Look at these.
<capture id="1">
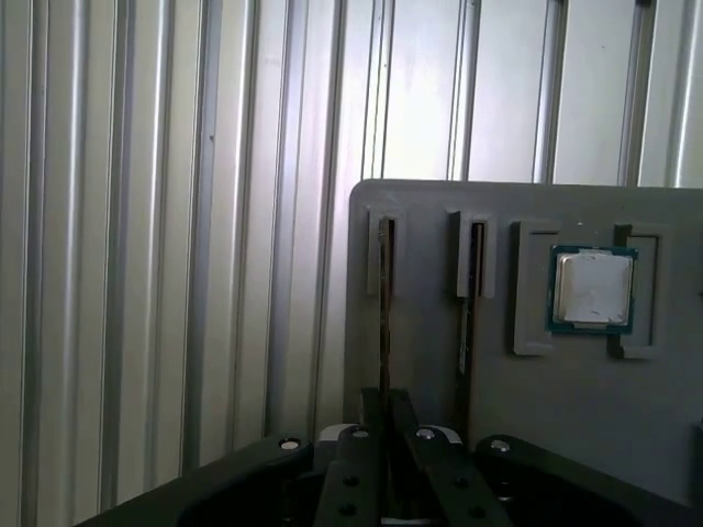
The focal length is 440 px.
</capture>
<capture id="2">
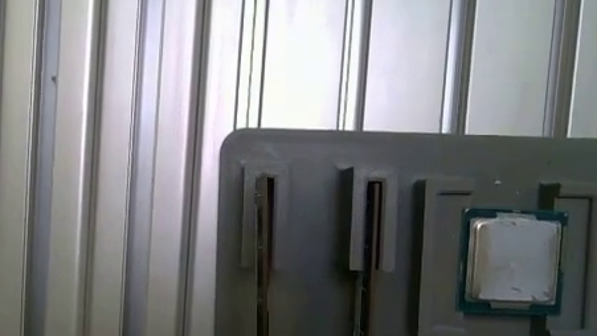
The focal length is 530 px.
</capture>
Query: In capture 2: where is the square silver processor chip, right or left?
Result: Right
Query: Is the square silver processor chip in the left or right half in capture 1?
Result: Right
